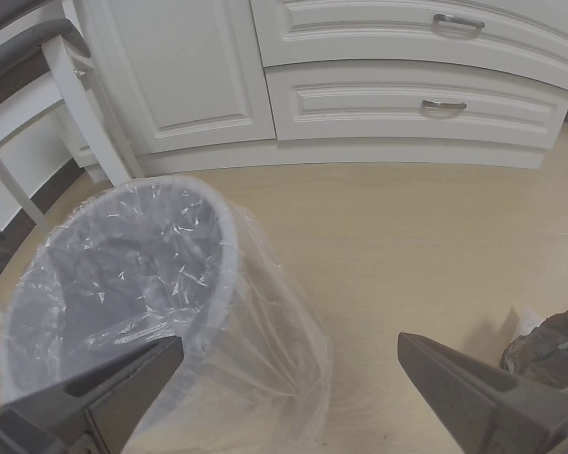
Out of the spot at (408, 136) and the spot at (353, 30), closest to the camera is the spot at (353, 30).
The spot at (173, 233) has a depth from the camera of 22.9 centimeters.
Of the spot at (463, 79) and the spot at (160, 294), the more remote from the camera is the spot at (463, 79).
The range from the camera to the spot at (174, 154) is 65.6 centimeters.
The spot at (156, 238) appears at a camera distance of 23.3 centimeters.
